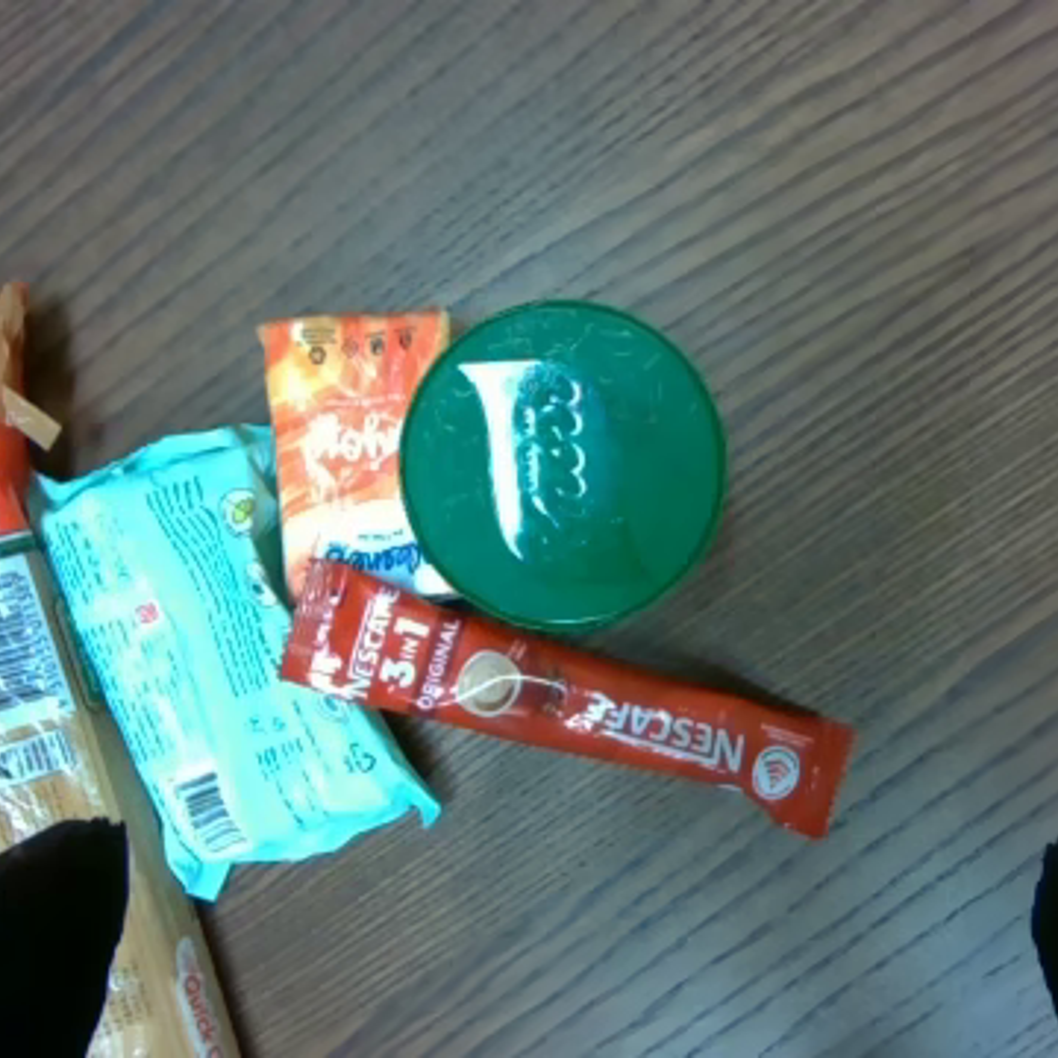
### How wide is the green lid at (565, 436), for grasping purposes (cm)?
About 6.4 centimeters

### Would you say the green lid at (565, 436) or the barcode at (198, 792) is farther from the camera?
The barcode

### What is the distance between the camera and the teal packet at (277, 774) (cm)?
About 26.1 centimeters

